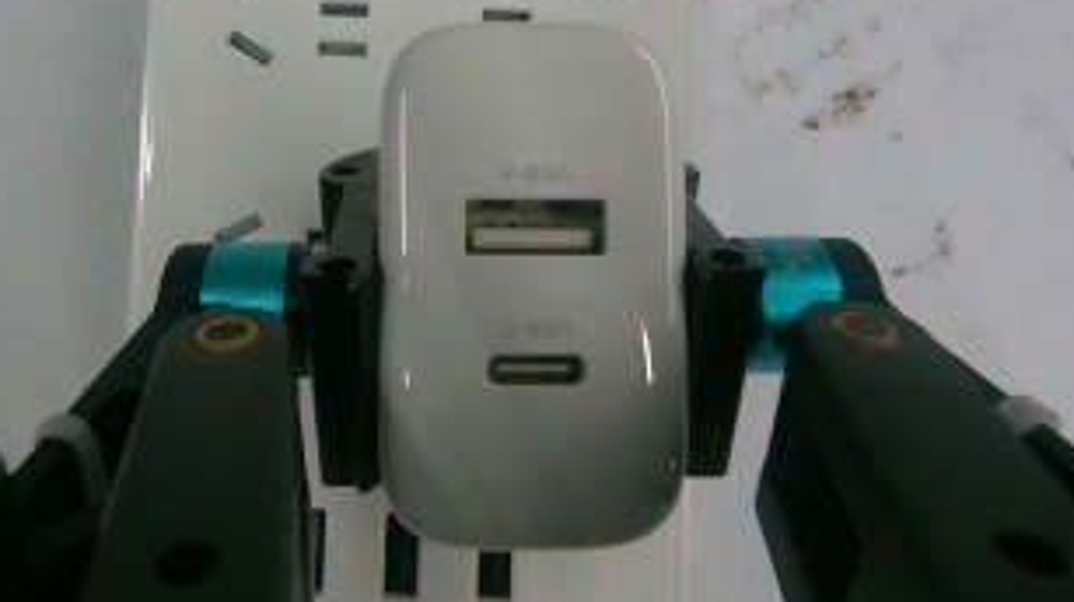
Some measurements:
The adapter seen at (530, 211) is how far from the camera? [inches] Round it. The adapter seen at (530, 211) is at a depth of 3 in.
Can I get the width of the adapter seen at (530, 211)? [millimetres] The width across the adapter seen at (530, 211) works out to 32 mm.
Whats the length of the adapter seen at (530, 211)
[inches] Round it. Lengthwise, the adapter seen at (530, 211) comes in at around 2 in.
